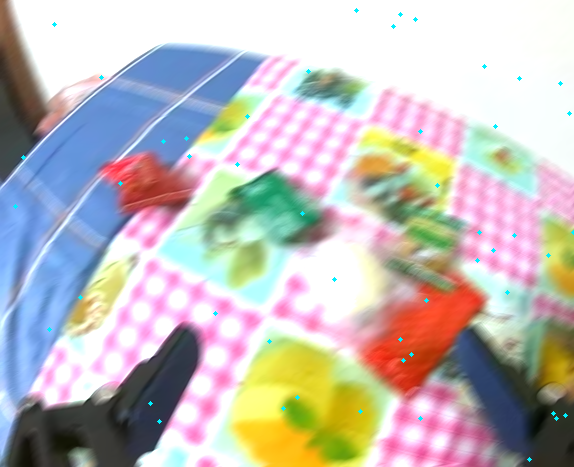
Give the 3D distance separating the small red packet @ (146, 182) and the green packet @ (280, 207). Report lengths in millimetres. 133 millimeters
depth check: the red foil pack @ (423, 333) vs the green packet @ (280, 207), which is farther The green packet
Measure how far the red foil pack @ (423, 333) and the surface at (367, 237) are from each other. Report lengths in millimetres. 104 millimeters
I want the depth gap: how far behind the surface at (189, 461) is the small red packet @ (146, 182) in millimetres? 93 millimeters
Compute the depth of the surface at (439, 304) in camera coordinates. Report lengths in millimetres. 238 millimeters
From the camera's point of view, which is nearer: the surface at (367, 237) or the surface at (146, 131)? The surface at (367, 237)
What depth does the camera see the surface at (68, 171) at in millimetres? 337 millimeters
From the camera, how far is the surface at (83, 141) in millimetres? 366 millimeters
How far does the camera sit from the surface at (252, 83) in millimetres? 389 millimeters
